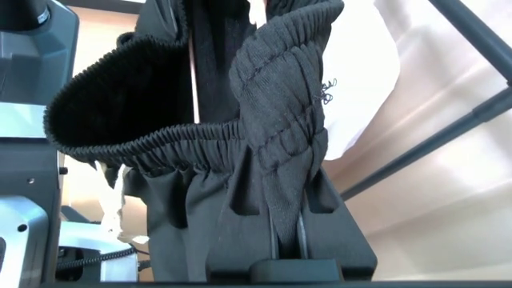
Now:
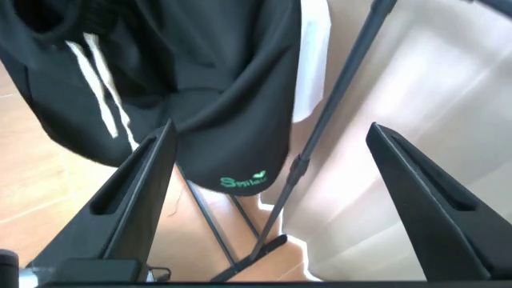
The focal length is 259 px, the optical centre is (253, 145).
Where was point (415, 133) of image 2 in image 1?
[434, 206]
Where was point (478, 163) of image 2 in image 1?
[486, 253]
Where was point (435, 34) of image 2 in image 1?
[486, 134]
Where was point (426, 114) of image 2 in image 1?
[451, 194]
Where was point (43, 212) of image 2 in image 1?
hidden
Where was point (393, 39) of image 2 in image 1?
[444, 123]
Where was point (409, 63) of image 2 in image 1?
[451, 148]
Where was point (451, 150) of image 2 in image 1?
[463, 233]
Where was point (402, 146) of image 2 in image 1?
on the gripper
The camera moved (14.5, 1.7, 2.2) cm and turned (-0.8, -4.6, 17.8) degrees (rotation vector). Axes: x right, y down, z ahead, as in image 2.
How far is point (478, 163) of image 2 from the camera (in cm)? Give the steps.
Match in image 1: (486, 253)
Lens distortion: too large to triangulate
Depth ≈ 42.3 cm
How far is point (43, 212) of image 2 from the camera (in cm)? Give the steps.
Match in image 1: hidden, so can't triangulate
Depth ≈ 106.4 cm
